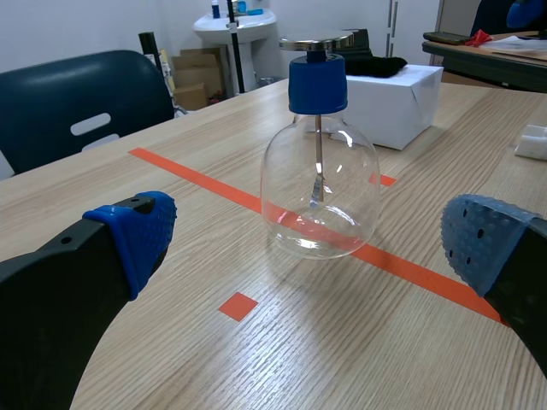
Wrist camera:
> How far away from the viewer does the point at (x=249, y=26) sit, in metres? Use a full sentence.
The depth of the point at (x=249, y=26) is 2.051 m.
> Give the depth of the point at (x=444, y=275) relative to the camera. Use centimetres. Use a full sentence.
The z-distance from the camera to the point at (x=444, y=275) is 24.2 cm.
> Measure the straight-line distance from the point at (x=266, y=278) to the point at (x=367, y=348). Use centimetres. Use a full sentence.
The actual distance between the point at (x=266, y=278) and the point at (x=367, y=348) is close to 8.7 cm.
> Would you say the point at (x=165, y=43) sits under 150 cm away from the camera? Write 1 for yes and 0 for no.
0
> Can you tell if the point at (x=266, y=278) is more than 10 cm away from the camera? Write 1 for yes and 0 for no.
1
